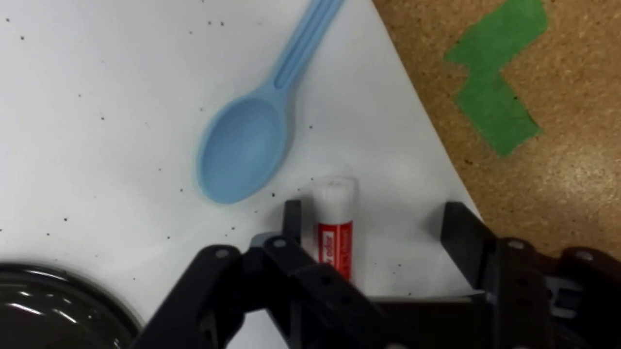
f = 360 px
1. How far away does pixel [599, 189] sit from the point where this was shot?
Approx. 0.181 metres.
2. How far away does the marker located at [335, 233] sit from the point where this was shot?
Approx. 0.162 metres.
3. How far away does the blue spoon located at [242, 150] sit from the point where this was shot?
Approx. 0.154 metres.
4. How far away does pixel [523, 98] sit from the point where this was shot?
Approx. 0.166 metres.
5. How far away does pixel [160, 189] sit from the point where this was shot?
Approx. 0.160 metres.
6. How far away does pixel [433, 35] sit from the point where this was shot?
Approx. 0.156 metres.
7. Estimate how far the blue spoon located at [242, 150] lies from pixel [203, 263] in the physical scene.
Approx. 0.060 metres.
